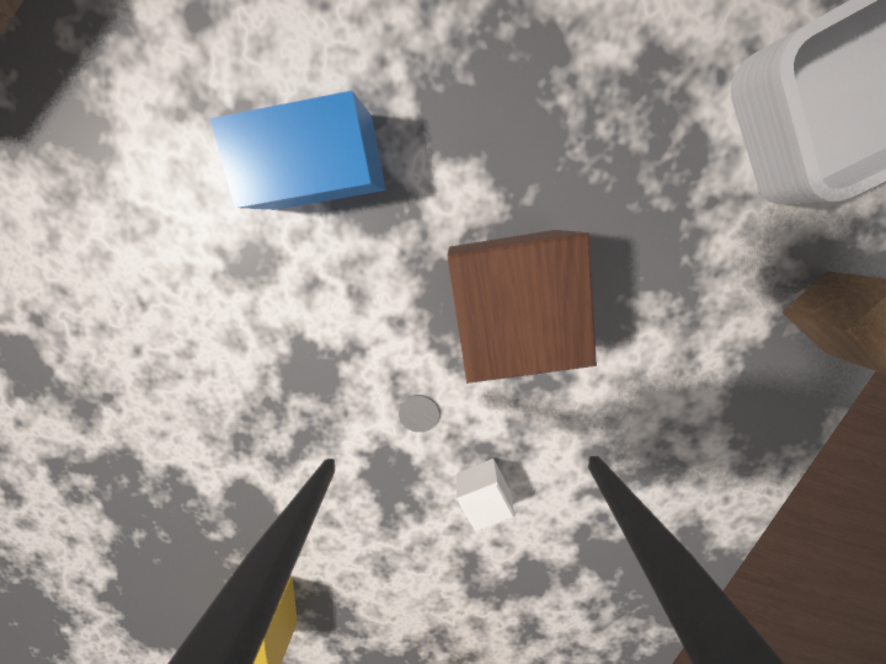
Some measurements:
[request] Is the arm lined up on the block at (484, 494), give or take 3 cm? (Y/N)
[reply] N
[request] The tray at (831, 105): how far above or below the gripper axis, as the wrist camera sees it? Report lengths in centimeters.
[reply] Viewed through the wrist-mounted camera, the tray is displaced vertically from the gripper's boresight by 13.9 cm up.
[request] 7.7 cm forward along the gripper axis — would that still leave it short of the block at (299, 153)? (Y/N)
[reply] N
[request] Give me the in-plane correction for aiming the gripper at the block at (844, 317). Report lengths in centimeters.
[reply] Pointing the fingers straight at the block at (844, 317) calls for a shift of 18.5 cm right and 4.2 cm up.
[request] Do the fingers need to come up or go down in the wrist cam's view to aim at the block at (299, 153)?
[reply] For the jaws to point directly at the block at (299, 153), the camera frame direction is up.
